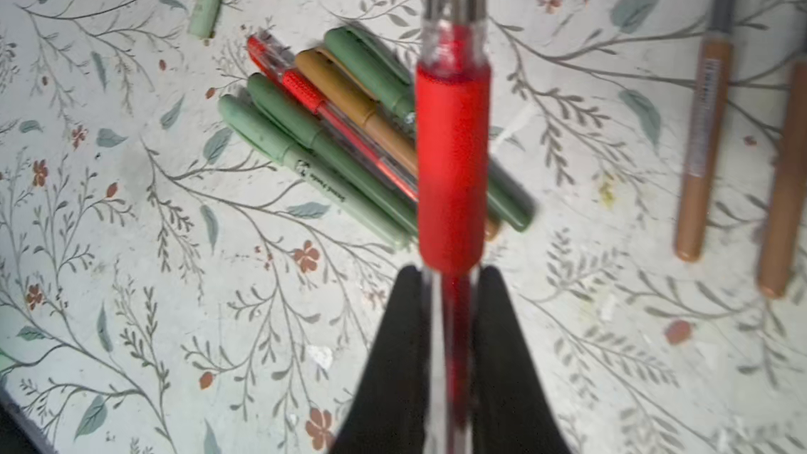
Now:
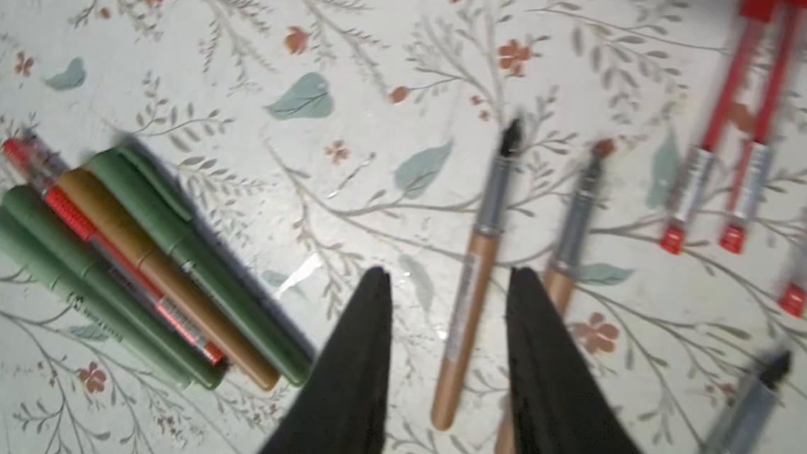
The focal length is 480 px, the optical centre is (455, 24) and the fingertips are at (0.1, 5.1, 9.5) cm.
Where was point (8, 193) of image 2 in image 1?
[246, 83]
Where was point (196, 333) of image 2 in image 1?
[416, 186]
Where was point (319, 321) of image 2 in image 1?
[537, 169]
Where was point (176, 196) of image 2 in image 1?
[396, 64]
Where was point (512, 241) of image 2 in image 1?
[745, 57]
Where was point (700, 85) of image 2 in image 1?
out of view
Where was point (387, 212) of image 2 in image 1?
[604, 49]
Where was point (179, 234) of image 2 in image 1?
[401, 91]
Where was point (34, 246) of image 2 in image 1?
[267, 123]
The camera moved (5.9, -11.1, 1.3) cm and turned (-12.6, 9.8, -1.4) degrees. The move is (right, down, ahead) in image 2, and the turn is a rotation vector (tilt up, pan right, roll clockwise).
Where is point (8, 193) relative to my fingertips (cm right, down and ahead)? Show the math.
Same point in image 1: (246, 83)
Lens distortion: small
Corrected for the turn = (246, 83) rotated by (12.6, -9.8, 1.4) degrees = (139, -29)
Parallax in y = -29 - 193 = -222 px
Pixels from centre = -29 - 24 = -53 px
Depth = (focal length × move down - pixels from centre × move ahead) / parallax = (480 × (-11.1) - (-53) × 1.3) / (-222) = (-5328 - (-68.9)) / (-222) = -5259.1 / (-222) = 23.7 cm
Right of the camera ≈ -22.1 cm
Down from the camera ≈ 7.8 cm
From the fingertips = (right, down, depth) - fingertips = (-22.1, 7.8, 23.7) - (0.1, 5.1, 9.5) = (-22.2, 2.7, 14.2) cm
Would closing now pinch that exact spot? no
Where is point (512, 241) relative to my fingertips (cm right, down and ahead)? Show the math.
Same point in image 1: (745, 57)
Lens distortion: small
Corrected for the turn = (745, 57) rotated by (12.6, -9.8, 1.4) degrees = (644, -42)
Parallax in y = -42 - 241 = -283 px
Pixels from centre = -42 - 24 = -66 px
Depth = (focal length × move down - pixels from centre × move ahead) / parallax = (480 × (-11.1) - (-66) × 1.3) / (-283) = (-5328 - (-85.8)) / (-283) = -5242.2 / (-283) = 18.5 cm
Right of the camera ≈ 2.2 cm
Down from the camera ≈ 7.8 cm
From the fingertips = (right, down, depth) - fingertips = (2.2, 7.8, 18.5) - (0.1, 5.1, 9.5) = (2.1, 2.7, 9.0) cm
Would closing now pinch that exact spot? no
